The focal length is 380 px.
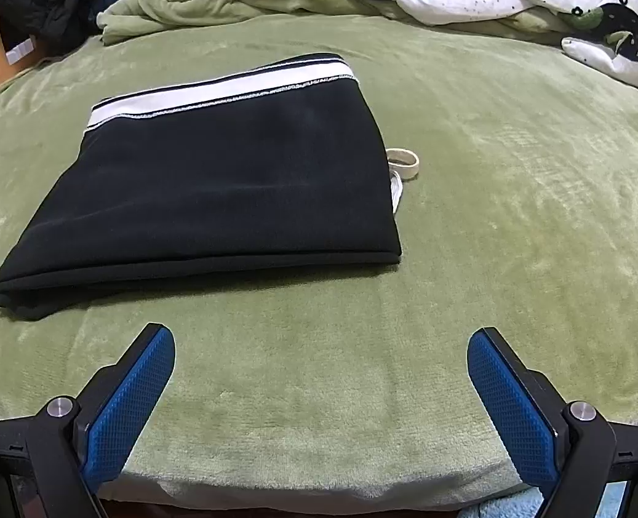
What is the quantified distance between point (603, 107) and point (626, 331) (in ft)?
1.335

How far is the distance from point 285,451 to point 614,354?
0.735ft

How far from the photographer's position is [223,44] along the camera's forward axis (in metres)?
0.613

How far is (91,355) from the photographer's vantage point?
0.730ft

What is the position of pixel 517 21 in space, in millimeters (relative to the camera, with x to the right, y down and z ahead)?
(417, -484, 596)

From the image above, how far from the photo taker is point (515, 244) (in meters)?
0.269

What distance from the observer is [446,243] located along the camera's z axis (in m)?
0.275

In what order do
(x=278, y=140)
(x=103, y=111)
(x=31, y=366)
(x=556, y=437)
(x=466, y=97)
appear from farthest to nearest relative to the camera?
(x=466, y=97) > (x=103, y=111) > (x=278, y=140) > (x=31, y=366) > (x=556, y=437)

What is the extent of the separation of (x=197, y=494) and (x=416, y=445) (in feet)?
0.415

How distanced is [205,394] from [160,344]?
0.402 ft

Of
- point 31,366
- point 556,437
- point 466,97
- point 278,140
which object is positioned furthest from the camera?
point 466,97

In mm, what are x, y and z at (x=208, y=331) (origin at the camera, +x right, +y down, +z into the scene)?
(-71, 48, 236)

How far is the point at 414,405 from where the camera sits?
0.201 metres

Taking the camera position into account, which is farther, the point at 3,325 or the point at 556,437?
the point at 3,325

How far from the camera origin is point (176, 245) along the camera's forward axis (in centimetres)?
23.9

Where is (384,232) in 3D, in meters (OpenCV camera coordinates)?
(0.045, -0.018, 0.259)

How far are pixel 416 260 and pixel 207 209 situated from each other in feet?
0.498

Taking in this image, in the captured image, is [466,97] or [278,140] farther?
[466,97]

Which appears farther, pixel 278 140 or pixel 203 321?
pixel 278 140

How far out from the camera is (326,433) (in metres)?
0.195

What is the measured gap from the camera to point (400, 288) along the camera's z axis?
0.252m

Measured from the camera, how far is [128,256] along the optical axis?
23.5 cm

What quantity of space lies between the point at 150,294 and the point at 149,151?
0.149 metres
